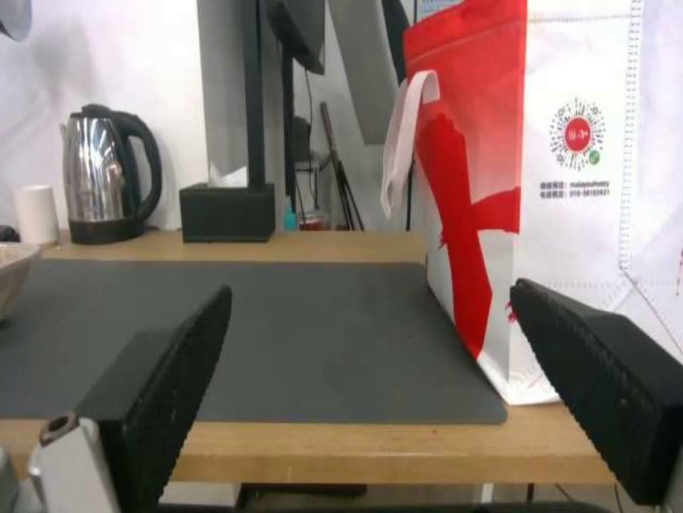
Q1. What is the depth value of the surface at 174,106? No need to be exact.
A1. About 0.88 meters.

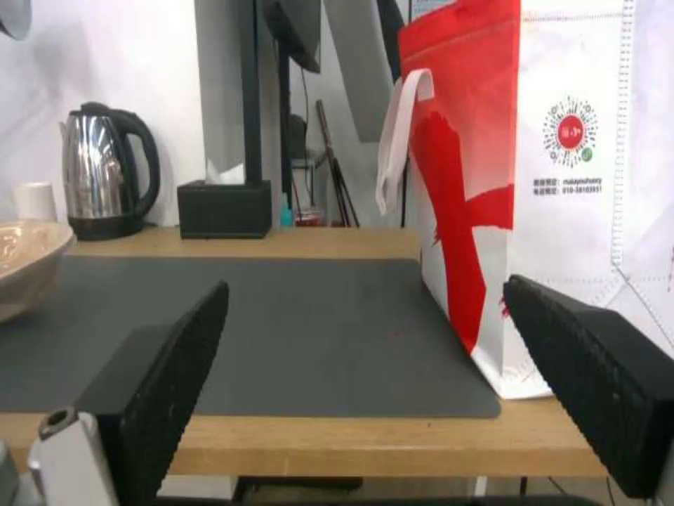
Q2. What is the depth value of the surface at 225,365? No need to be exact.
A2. About 0.38 meters.

